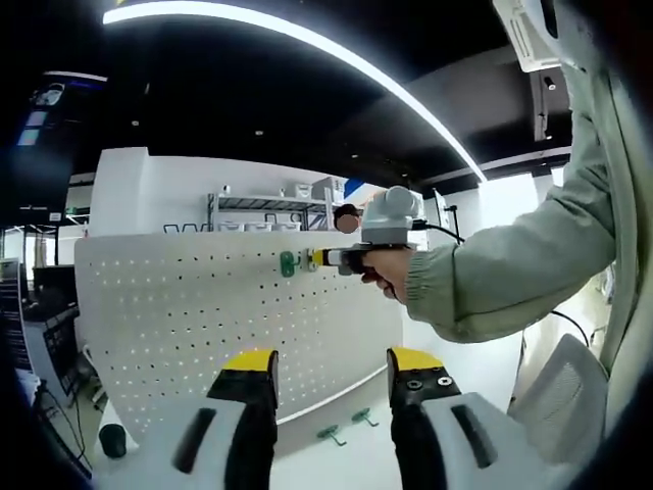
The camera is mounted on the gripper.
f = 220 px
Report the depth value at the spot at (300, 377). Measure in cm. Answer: around 35.7 cm
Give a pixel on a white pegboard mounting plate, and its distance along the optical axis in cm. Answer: (204, 306), 26.9 cm
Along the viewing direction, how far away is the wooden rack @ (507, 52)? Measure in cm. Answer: no wooden rack in this image
